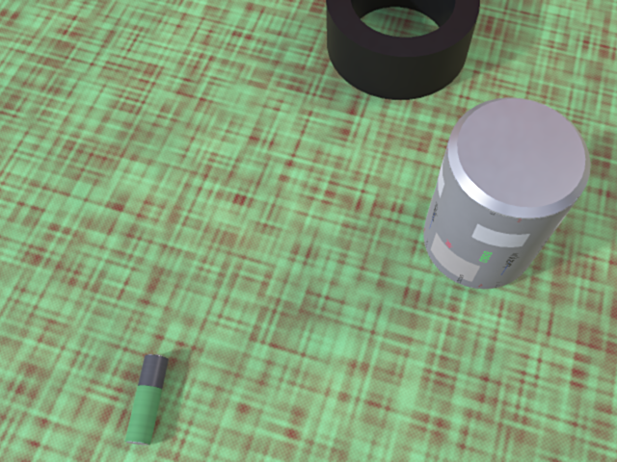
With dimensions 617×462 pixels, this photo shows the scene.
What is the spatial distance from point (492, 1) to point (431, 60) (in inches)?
4.83

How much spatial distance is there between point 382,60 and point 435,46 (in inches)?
1.48

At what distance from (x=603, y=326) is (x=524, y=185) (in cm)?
13.9

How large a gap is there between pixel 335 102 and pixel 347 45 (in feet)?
0.15

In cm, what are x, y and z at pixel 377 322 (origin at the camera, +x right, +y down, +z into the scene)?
(4.4, 5.8, 39.6)

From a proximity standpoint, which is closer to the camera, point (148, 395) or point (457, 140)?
point (457, 140)

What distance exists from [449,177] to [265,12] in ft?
0.86

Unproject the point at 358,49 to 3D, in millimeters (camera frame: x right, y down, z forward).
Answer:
(35, -127, 437)

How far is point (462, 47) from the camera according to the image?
1.455 ft

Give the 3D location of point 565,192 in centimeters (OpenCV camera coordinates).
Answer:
(12.8, -1.9, 30.7)

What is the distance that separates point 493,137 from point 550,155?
3.1 cm

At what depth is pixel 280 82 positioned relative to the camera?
481 mm

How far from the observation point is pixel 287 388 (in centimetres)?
38.1

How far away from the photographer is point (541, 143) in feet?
1.05

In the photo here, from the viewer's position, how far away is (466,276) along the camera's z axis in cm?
38.7

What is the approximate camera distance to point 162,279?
0.41 m

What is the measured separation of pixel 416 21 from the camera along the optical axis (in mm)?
502

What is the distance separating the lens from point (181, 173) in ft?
1.47

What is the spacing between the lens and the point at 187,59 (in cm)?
49.3
